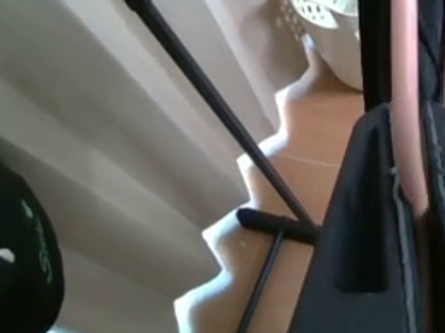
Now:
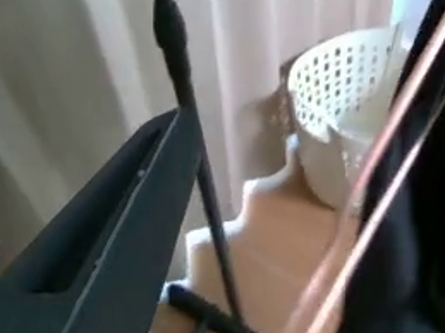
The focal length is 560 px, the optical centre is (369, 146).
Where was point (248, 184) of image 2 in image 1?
[279, 95]
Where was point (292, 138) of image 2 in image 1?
[306, 35]
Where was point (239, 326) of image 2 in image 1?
[309, 226]
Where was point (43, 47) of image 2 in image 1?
[8, 23]
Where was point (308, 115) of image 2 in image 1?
[313, 8]
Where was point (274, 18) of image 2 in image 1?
out of view
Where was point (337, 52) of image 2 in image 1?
out of view
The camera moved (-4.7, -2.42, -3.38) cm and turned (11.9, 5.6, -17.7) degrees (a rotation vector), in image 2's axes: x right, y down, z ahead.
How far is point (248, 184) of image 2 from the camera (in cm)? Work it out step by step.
In image 1: (279, 95)
Lens distortion: small
Corrected for the turn = (279, 95) rotated by (-11.9, -5.6, 17.7) degrees = (225, 176)
Shift in x = 225 − 248 = -23 px
Pixels from centre = 225 − 369 = -144 px
Depth = (focal length × move right − pixels from centre × move ahead) / shift = (560 × (-4.7) − (-144) × (-3.38)) / (-23) = (-2632 − 486.72) / (-23) = -3118.72 / (-23) = 135.6 cm
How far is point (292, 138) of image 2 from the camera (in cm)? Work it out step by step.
In image 1: (306, 35)
Lens distortion: small
Corrected for the turn = (306, 35) rotated by (-11.9, -5.6, 17.7) degrees = (271, 128)
Shift in x = 271 − 292 = -21 px
Pixels from centre = 271 − 369 = -98 px
Depth = (focal length × move right − pixels from centre × move ahead) / shift = (560 × (-4.7) − (-98) × (-3.38)) / (-21) = (-2632 − 331.24) / (-21) = -2963.24 / (-21) = 141.1 cm
